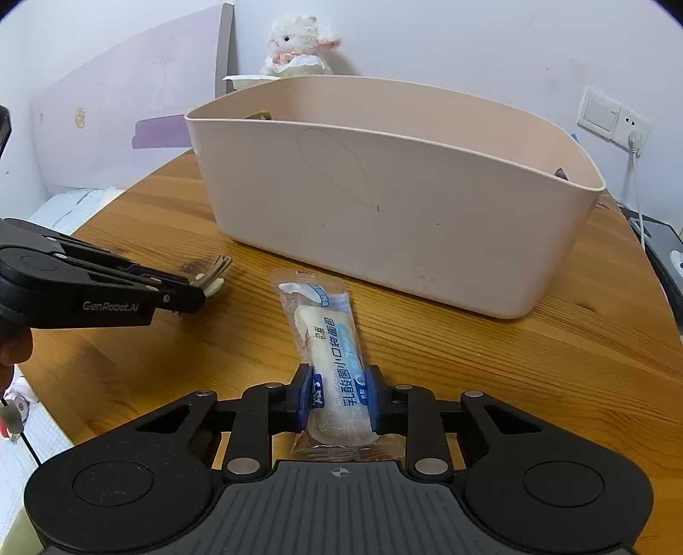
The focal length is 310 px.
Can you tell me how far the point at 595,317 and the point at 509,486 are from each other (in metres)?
0.258

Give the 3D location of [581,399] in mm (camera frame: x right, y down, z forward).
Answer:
(168, 67, 166)

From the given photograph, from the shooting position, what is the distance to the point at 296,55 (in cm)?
46.9

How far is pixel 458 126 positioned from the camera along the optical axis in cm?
28.1

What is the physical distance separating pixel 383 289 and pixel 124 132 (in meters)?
1.025

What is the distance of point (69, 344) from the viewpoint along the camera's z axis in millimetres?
193

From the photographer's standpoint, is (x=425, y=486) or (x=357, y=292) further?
(x=357, y=292)

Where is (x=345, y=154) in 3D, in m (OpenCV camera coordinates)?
(0.003, -0.075, 0.151)

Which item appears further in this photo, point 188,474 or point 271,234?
point 271,234

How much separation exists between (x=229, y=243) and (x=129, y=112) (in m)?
0.864

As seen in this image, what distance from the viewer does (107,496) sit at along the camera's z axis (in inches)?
1.54

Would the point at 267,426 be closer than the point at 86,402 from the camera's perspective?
Yes

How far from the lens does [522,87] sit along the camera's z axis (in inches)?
17.39

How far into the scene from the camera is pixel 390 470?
5.7cm

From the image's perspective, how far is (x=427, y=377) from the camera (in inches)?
7.27

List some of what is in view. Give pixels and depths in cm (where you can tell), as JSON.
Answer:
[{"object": "wall socket", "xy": [615, 122]}, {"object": "wrapped bread snack", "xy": [331, 345], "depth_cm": 15.0}]

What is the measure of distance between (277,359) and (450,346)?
4.38 inches

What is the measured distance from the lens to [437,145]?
0.422 feet
